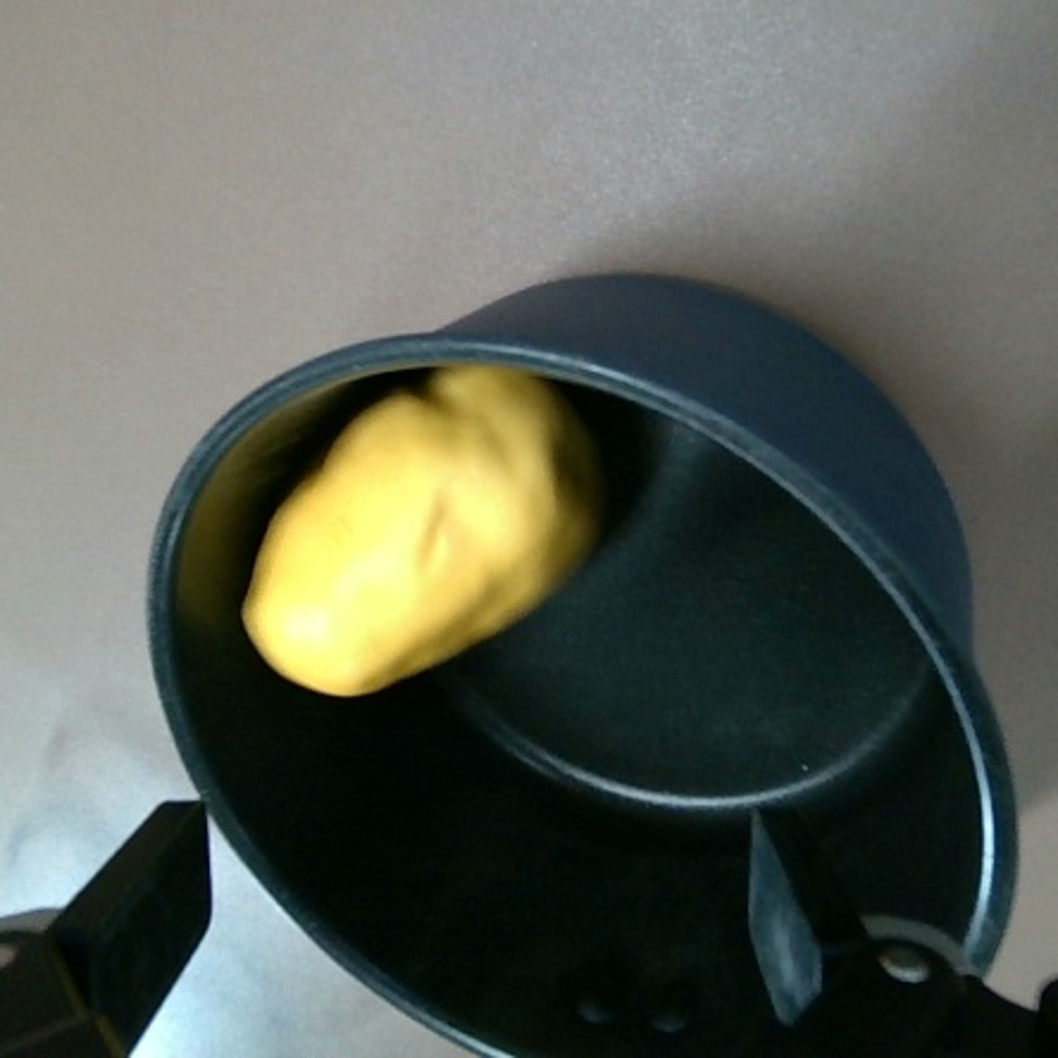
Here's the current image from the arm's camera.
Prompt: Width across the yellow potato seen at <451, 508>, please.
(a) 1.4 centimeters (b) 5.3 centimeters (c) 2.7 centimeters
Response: b

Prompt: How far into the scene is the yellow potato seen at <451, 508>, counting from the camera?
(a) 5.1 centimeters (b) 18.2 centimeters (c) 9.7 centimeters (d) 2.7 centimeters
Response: b

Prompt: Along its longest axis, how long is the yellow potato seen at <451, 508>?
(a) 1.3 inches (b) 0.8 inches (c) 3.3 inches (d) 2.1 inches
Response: c

